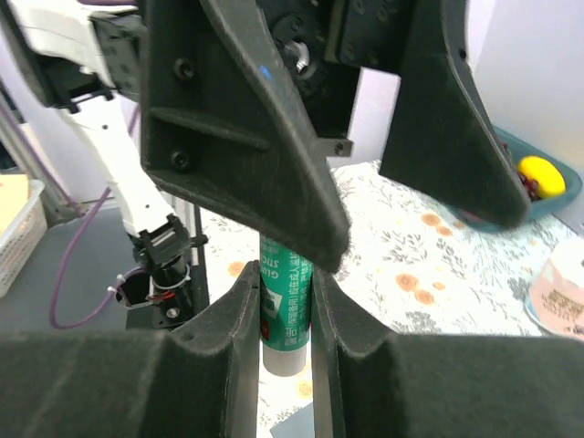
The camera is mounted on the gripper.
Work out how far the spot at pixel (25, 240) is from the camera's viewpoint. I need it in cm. About 69 cm from the camera.
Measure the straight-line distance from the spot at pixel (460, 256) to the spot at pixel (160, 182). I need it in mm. Just about 644 mm.
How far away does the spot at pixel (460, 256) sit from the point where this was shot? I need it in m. Close to 0.66 m.
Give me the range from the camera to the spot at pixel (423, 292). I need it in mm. That's 602 mm.
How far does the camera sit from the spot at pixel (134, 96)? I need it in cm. About 27 cm from the camera.
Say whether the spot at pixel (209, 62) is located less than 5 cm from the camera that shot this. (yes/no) no
